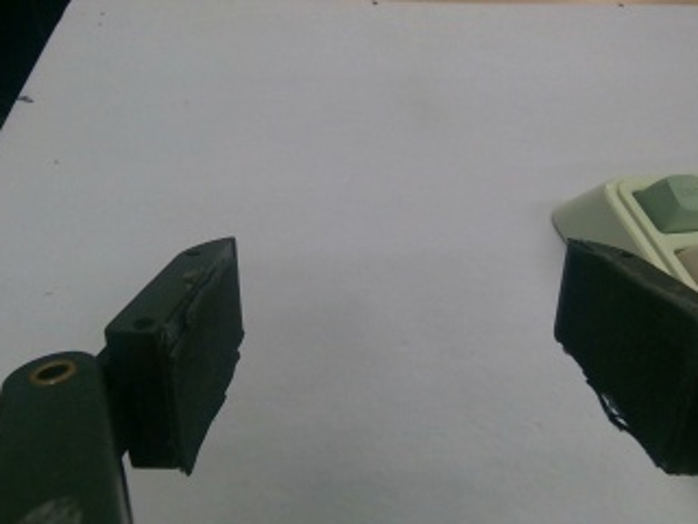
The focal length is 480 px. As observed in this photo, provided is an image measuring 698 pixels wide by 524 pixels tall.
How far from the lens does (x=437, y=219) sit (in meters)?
0.196

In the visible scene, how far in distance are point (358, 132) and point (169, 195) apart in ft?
0.311

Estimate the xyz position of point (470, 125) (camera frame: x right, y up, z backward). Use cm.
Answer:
(6.2, 7.0, -24.3)

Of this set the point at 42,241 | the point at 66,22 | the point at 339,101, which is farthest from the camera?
the point at 66,22

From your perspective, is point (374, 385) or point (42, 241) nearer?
point (374, 385)

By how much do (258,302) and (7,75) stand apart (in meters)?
1.148

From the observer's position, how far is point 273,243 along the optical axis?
0.180 meters

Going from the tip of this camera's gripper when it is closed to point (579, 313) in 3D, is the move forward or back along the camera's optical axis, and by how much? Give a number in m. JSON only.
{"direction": "back", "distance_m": 0.017}

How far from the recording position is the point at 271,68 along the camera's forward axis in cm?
26.5

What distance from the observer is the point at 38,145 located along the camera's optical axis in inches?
8.16

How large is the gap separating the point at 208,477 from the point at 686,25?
0.442m

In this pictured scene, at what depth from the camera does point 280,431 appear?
0.439 feet

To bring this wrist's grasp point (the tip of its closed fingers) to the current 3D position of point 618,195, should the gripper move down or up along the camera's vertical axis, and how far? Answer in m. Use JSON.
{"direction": "up", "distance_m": 0.026}

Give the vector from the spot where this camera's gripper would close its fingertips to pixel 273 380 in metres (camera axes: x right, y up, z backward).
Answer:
(-0.033, -0.034, -0.032)

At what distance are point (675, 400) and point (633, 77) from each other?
29.2 centimetres

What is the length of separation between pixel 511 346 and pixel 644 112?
19.4 cm

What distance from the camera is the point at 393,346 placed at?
0.155m

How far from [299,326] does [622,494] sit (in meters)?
0.105

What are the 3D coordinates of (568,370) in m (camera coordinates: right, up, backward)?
(0.072, -0.035, -0.154)

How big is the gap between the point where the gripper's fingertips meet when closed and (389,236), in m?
0.077

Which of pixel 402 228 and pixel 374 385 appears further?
pixel 402 228

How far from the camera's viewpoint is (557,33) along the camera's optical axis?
12.88 inches

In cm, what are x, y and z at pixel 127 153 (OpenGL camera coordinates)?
(-9.7, 4.7, -20.8)

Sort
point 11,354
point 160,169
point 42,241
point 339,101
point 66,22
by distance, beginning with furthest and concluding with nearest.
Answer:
point 66,22, point 339,101, point 160,169, point 42,241, point 11,354

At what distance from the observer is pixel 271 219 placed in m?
0.188

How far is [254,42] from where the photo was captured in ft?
0.934
